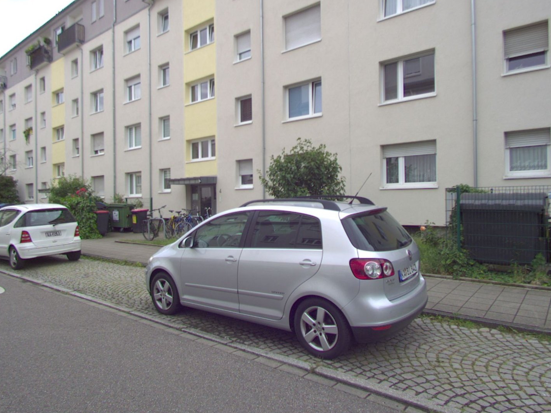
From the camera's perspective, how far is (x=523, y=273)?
639cm

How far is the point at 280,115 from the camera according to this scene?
15368mm

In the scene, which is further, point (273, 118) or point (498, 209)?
point (273, 118)

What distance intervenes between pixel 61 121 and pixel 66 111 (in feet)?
3.31

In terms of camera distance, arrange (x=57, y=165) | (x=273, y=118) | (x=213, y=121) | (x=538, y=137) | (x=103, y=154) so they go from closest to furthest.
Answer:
1. (x=538, y=137)
2. (x=273, y=118)
3. (x=213, y=121)
4. (x=103, y=154)
5. (x=57, y=165)

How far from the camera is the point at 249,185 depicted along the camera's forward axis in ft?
54.9

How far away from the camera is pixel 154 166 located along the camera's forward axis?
20.5 m

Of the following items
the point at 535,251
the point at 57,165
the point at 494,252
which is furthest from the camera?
the point at 57,165

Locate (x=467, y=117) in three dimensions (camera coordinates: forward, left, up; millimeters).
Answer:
(11365, -5446, 2489)

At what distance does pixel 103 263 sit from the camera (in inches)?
395

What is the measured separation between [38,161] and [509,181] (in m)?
32.4

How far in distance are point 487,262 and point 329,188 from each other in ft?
15.8

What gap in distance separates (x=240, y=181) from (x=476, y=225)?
11.4m

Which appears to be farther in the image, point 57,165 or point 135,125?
point 57,165

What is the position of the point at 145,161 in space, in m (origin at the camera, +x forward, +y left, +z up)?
(21.04, 7.27, 2.42)

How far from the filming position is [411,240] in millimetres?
4343

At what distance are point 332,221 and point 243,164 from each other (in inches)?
517

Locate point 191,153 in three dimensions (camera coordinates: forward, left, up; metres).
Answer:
(19.18, 4.26, 2.60)

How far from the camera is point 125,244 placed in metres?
13.0

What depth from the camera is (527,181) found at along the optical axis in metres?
10.6

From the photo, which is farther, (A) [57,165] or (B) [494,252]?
(A) [57,165]

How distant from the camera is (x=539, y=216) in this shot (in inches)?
256

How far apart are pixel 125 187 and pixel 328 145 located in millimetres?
13779
